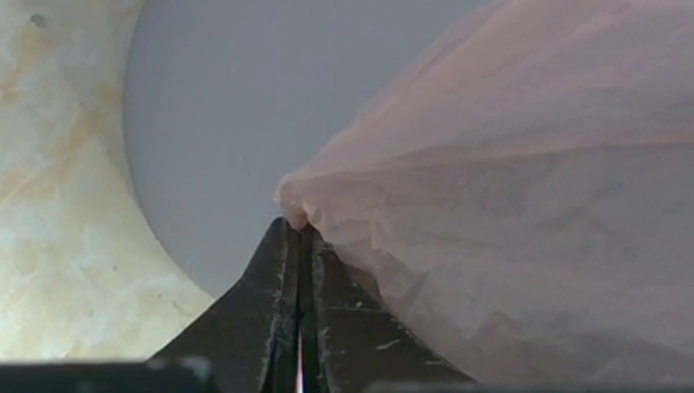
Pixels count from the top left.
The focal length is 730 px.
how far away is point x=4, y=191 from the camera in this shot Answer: approximately 24.1 centimeters
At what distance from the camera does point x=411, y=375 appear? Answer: approximately 8.2 centimeters
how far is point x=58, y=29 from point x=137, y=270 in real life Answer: approximately 9.5 centimeters
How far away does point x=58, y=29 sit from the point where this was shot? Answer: approximately 24.2 centimeters
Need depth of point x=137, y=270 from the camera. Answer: approximately 27.7 centimeters
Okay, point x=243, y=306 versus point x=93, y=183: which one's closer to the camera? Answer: point x=243, y=306
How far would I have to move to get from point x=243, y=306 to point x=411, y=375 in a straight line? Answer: approximately 3.0 centimeters
